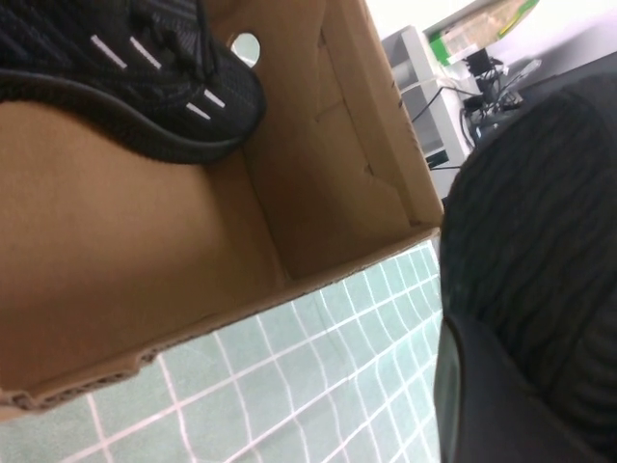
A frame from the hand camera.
Does the point at (604,47) fall at a range of less than 3.3 meters from the camera? Yes or no?
Answer:
yes
which one closer to camera, the point at (208,178) or the point at (483,50)?
Answer:
The point at (208,178) is closer to the camera.
For this photo, is the point at (299,164) or the point at (442,187) closer to the camera?
Answer:
That's the point at (299,164).
How far away does the point at (397,34) sit from the point where this was shot? Roughly is fine.
Answer:
The point at (397,34) sits about 1.10 meters away.
Find the distance between the point at (442,187) and the point at (208,178). Roughly is fine.
Answer:
approx 0.82 meters
what is distance of the point at (186,207) to the camera
Roughly is fine.
Answer:
0.34 meters from the camera.
Distance of the point at (397,34) relative to the point at (299,164)? Roughly is fine.
Answer:
~0.81 meters
